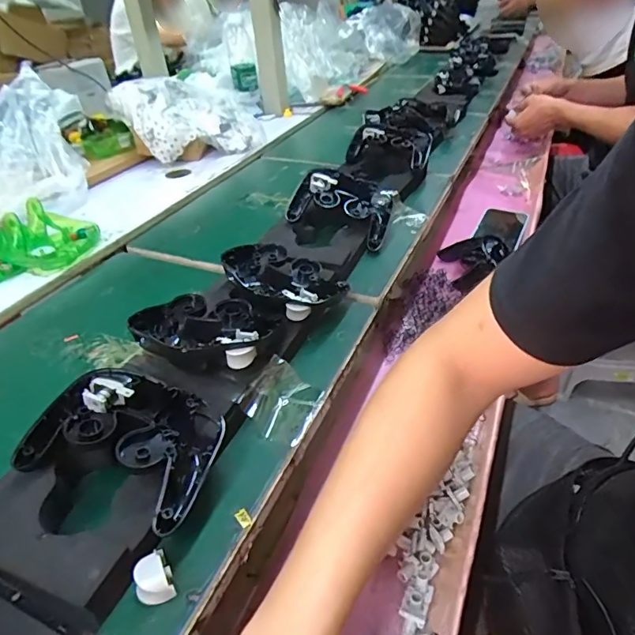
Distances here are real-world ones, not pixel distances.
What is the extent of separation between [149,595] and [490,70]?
160.4cm

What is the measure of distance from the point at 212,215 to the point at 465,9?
2.31 metres

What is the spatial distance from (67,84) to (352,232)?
33.36 inches

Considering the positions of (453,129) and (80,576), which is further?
(453,129)

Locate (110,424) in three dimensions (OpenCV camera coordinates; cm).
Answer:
(-15.2, 7.9, 35.1)

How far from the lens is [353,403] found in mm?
585

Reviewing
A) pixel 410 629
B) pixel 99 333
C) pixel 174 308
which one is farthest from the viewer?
pixel 99 333

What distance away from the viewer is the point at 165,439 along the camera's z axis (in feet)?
1.17

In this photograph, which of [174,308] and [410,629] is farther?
[174,308]

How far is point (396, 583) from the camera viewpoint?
0.40 metres

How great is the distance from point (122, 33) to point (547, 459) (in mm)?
2697

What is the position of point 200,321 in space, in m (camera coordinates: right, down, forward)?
(-0.109, 0.003, 0.445)

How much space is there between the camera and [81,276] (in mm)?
655

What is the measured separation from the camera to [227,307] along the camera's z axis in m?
0.46

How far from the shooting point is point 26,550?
310 mm

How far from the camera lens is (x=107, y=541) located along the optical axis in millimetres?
314

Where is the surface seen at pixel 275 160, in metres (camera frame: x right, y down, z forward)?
(-0.090, -0.334, 1.017)

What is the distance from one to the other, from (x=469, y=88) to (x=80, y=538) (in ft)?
4.46

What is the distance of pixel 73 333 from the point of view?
0.56 metres

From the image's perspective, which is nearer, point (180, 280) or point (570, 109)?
point (180, 280)

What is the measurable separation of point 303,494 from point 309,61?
1102 mm

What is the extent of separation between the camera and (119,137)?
1018 millimetres

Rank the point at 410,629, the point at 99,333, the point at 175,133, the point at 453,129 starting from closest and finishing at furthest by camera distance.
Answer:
the point at 410,629
the point at 99,333
the point at 175,133
the point at 453,129
